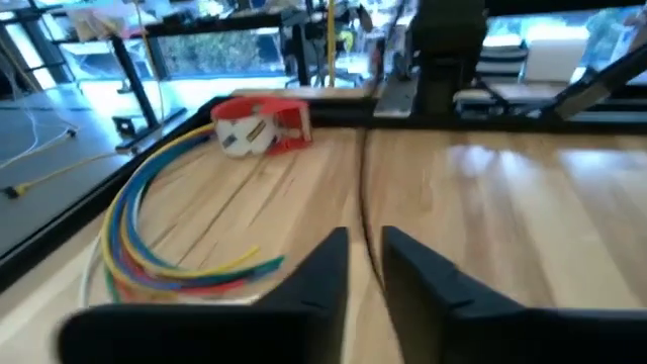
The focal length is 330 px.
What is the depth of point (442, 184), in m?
0.35
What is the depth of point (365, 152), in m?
0.43
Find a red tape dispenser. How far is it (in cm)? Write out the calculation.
Location: (261, 122)
Opposite edges: (216, 128), (310, 122)
Apparent span = √((310 − 216)² + (128 − 122)²) = 94 px
True span ≈ 12.4 cm
Distance = focal length × true span ÷ apparent span = 330 × 12.4 ÷ 94 = 43.5 cm
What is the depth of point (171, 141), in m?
0.48
